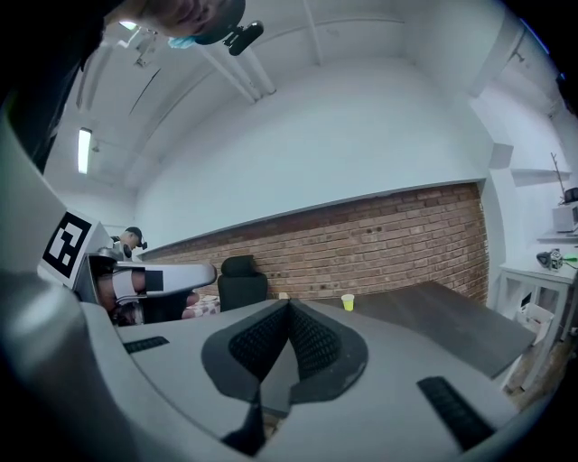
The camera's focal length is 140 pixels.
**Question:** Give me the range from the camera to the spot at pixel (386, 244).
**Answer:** It's roughly 78.6 cm from the lens.

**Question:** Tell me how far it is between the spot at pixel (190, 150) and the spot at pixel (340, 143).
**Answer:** Close to 177.5 cm.

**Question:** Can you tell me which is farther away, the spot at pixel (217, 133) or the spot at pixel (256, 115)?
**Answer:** The spot at pixel (217, 133) sits farther back.

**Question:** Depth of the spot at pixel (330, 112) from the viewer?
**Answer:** I'd estimate 81.4 cm.

